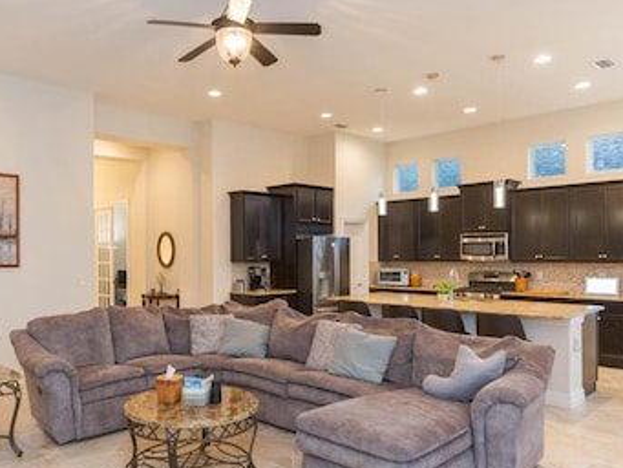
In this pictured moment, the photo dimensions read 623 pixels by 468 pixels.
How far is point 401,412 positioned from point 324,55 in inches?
140

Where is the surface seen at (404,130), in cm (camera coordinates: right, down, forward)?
(140, -160, 895)

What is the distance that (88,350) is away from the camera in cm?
451

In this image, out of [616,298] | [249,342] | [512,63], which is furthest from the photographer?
[616,298]

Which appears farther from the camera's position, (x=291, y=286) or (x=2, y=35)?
(x=291, y=286)

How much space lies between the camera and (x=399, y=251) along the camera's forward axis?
30.6 feet

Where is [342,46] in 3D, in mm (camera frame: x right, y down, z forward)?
(256, -1727, 5252)

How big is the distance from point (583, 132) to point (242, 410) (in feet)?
21.5

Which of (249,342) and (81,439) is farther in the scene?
(249,342)

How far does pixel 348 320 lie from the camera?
4.76 m

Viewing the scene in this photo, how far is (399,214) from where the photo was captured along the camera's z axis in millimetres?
9358

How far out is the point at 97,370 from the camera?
168 inches

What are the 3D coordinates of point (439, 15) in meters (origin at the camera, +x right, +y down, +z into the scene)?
(1.00, -1.76, 4.69)

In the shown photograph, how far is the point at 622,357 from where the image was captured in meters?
7.06

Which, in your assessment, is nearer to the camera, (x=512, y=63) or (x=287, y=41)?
(x=287, y=41)

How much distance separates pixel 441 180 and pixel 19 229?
6.47 m

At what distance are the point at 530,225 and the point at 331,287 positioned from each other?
9.40ft

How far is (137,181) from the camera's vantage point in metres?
8.88

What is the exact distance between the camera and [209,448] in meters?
3.92

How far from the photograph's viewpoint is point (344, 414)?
10.5 ft

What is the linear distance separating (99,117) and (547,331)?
18.5 ft

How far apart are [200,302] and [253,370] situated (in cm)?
344

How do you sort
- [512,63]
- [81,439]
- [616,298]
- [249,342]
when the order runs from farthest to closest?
[616,298] → [512,63] → [249,342] → [81,439]
